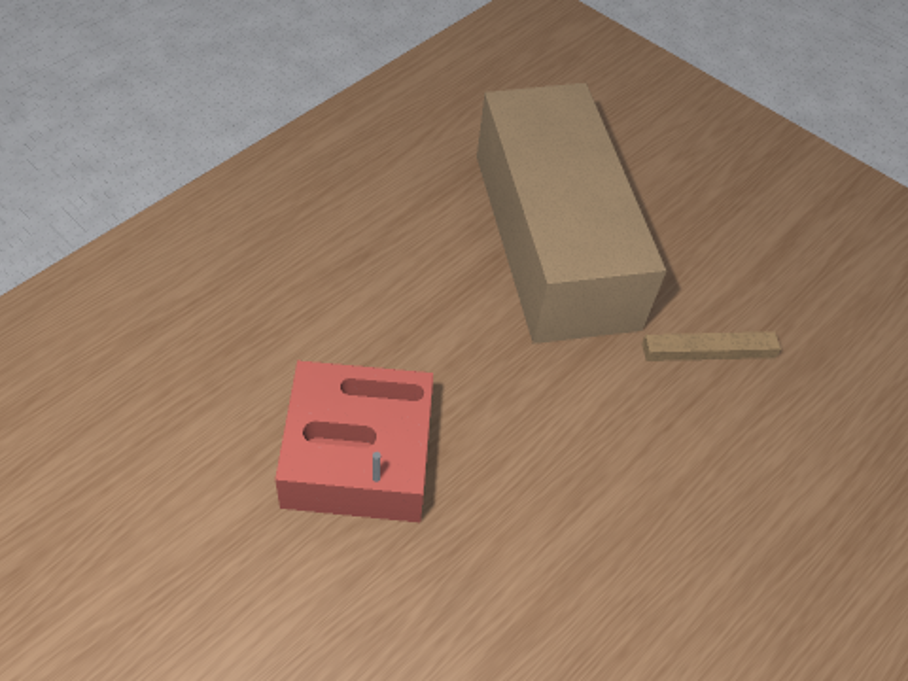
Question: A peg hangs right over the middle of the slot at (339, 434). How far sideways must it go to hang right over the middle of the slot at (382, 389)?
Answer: Approx. 6 cm.

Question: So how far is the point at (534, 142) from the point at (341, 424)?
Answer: Approx. 35 cm.

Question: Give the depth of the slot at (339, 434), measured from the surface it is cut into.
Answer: Approx. 3 cm.

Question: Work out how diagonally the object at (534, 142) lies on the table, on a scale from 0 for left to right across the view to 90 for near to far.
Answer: Approx. 79°.

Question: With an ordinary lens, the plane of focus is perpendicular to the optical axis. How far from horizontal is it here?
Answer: Approx. 36°.

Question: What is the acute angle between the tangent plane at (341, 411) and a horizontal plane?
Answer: Approx. 0°.

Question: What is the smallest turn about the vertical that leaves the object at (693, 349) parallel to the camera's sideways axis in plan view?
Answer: Approx. 5°.

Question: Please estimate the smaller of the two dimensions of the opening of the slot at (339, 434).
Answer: Approx. 2 cm.

